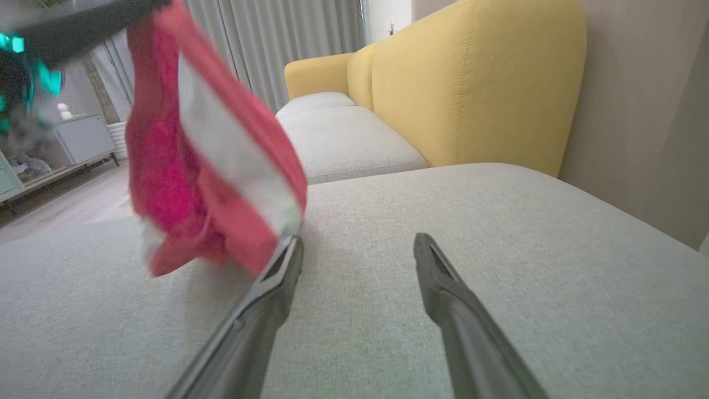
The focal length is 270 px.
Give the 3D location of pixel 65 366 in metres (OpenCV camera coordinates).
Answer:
(-0.235, 0.118, 0.208)

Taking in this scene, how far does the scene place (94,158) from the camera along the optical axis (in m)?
2.272

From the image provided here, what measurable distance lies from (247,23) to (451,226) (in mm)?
3764

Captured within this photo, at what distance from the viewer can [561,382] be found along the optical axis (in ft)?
0.543

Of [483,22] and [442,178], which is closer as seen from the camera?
[442,178]

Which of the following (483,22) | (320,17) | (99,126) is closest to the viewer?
(483,22)

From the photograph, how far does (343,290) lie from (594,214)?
31.5 centimetres

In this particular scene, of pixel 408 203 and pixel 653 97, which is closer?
pixel 408 203

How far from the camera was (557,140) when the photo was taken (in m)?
0.634

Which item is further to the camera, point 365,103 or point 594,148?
point 365,103

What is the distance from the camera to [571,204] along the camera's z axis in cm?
34.2

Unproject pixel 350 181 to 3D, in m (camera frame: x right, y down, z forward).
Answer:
(-0.008, -0.071, 0.485)

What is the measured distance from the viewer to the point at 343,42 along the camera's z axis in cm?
323.6

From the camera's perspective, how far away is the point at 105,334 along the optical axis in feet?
0.753

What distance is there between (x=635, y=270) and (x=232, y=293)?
0.368 meters

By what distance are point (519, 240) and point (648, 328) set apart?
0.391ft

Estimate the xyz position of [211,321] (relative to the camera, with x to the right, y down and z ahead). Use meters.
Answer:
(-0.122, 0.085, 0.231)

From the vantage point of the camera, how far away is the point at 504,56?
21.14 inches

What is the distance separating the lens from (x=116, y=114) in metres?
2.739

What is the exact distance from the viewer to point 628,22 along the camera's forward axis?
1.595ft

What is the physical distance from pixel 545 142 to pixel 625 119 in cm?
14.4

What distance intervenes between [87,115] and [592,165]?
11.069 feet

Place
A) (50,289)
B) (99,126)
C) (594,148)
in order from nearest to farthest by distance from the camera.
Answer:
(50,289)
(594,148)
(99,126)
